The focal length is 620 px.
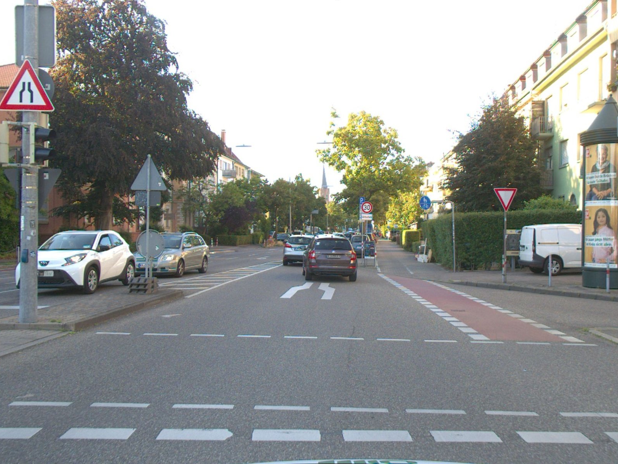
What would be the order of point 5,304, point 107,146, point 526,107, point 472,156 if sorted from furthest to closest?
point 526,107 → point 107,146 → point 472,156 → point 5,304

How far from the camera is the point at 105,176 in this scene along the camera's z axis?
39789 millimetres

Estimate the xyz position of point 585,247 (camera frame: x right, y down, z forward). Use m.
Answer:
(8.31, 0.44, 18.44)

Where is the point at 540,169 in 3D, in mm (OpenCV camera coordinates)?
(13369, -3418, 35404)

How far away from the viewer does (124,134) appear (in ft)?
140

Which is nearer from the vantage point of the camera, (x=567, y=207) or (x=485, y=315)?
(x=485, y=315)

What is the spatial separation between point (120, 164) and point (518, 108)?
24.9 meters

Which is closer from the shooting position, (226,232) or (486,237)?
(486,237)

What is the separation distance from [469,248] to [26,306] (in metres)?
18.6

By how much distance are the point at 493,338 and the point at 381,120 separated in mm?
40154

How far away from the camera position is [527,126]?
42745 mm

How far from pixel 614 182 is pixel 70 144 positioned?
3132 cm

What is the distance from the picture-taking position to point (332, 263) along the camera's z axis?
19.9 meters

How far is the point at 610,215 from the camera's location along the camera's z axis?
1761 cm

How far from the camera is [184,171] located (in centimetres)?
4345

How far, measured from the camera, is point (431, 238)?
113 feet

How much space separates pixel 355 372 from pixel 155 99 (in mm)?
36274

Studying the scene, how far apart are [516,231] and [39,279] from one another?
18097 mm

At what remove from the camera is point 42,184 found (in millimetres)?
36241

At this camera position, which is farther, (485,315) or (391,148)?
(391,148)

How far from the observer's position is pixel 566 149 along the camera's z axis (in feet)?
114

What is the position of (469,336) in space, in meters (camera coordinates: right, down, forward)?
(2.55, 1.58, 9.80)

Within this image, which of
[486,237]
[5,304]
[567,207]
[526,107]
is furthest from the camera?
[526,107]
